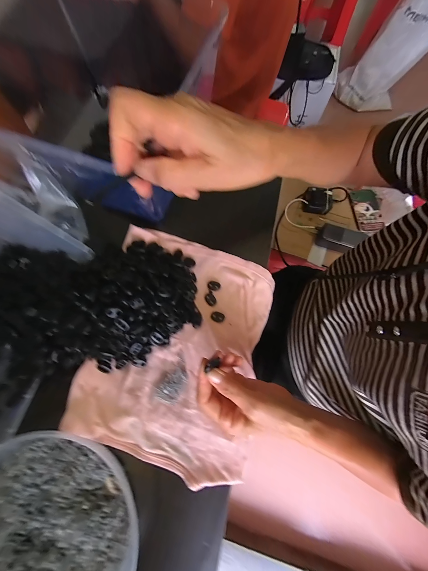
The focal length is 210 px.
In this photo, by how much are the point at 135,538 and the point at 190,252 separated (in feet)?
1.190

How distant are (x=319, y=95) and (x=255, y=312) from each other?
106.1 centimetres

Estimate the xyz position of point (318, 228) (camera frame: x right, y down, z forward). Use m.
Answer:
(0.312, -0.169, 0.627)

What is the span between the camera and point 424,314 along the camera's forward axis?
0.639 feet

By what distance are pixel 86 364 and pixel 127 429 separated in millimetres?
107

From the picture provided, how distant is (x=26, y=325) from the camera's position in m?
0.306

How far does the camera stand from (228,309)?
1.085 ft

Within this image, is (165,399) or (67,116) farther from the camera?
(67,116)

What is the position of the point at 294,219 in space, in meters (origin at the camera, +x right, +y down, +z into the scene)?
(0.258, -0.212, 0.676)

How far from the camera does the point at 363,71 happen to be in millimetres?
1200

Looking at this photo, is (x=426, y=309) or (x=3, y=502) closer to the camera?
(x=426, y=309)

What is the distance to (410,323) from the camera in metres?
0.206

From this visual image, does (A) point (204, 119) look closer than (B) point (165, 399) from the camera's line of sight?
Yes

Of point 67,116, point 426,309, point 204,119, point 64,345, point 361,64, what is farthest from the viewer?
point 361,64

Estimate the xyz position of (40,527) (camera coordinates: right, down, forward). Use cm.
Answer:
(-21.8, 30.3, 26.4)

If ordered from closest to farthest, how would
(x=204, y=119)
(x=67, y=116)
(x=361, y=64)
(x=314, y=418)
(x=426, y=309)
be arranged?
(x=204, y=119)
(x=426, y=309)
(x=314, y=418)
(x=67, y=116)
(x=361, y=64)

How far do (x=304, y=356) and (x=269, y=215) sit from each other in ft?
0.885

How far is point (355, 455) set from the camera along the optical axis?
267 millimetres

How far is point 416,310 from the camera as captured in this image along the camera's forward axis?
203 millimetres

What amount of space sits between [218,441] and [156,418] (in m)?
0.091

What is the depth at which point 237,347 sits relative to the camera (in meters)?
0.315

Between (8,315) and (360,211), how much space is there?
889 millimetres

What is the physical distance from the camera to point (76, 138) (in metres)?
0.436
